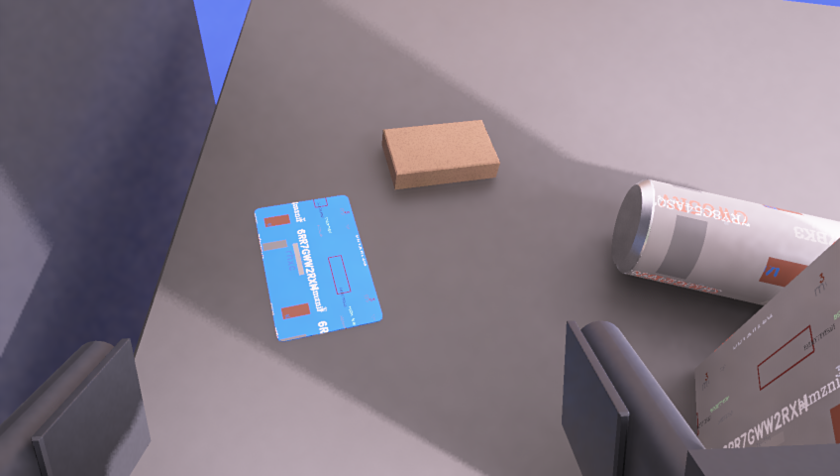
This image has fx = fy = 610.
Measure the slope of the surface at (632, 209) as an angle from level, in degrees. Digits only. 90
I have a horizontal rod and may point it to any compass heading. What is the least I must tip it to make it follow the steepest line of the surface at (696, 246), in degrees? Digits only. 49
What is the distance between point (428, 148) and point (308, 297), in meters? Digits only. 0.12
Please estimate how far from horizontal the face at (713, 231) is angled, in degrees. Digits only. 29
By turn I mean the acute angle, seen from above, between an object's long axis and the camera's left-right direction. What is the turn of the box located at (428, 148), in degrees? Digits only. 14
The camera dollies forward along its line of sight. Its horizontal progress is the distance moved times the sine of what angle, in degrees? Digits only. 37
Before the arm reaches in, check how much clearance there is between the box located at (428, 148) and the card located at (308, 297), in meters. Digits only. 0.03
